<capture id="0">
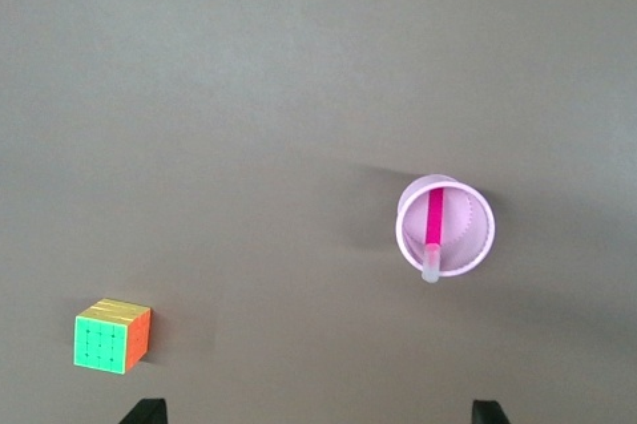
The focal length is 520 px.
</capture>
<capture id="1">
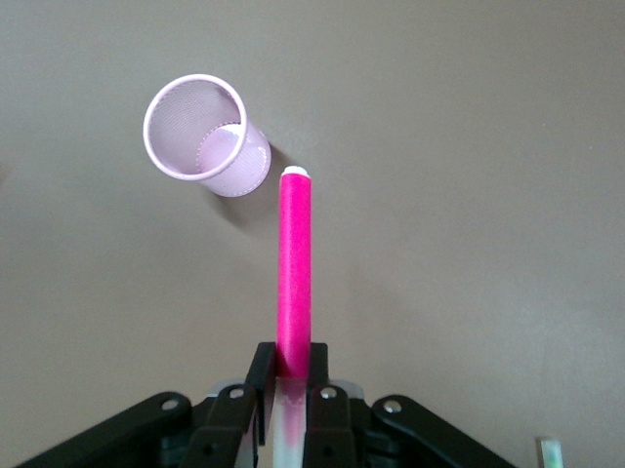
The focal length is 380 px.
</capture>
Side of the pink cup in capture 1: left.
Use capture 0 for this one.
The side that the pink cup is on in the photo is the right.
